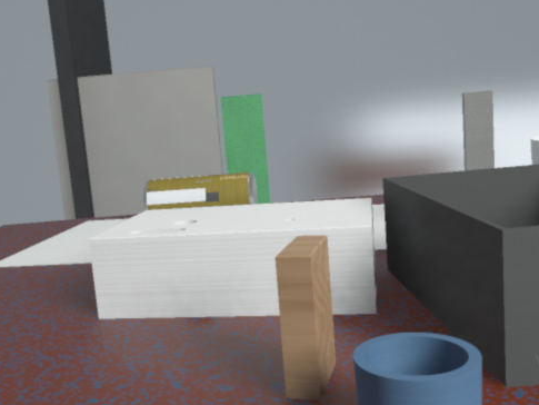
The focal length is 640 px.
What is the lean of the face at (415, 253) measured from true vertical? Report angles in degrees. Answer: 0
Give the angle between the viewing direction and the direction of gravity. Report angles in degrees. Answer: 81
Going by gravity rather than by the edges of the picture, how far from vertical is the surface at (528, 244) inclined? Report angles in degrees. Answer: 0
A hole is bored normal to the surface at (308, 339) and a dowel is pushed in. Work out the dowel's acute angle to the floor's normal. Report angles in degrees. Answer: 90
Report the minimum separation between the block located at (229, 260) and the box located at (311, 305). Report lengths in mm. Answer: 76
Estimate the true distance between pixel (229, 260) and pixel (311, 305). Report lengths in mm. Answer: 135
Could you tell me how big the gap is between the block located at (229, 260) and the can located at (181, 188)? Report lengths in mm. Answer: 234
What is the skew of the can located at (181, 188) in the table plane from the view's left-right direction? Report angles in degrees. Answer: 4
